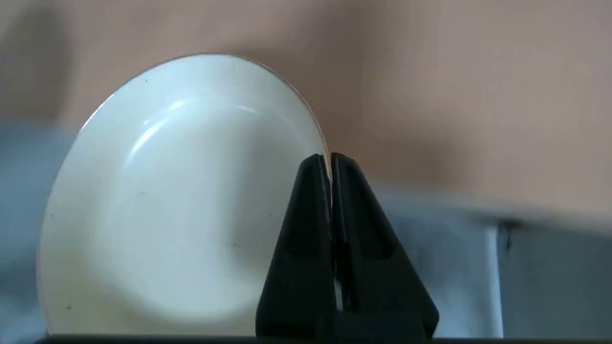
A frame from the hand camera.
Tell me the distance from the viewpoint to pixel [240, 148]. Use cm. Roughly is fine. Approx. 16 centimetres.
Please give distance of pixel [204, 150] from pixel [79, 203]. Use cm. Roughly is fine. Approx. 7 centimetres.
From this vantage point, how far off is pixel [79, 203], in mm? Approx. 156 millimetres.
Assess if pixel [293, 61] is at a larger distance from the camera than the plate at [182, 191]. Yes.
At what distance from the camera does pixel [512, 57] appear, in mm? Approx. 154 millimetres.
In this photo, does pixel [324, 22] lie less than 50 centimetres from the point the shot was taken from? Yes.
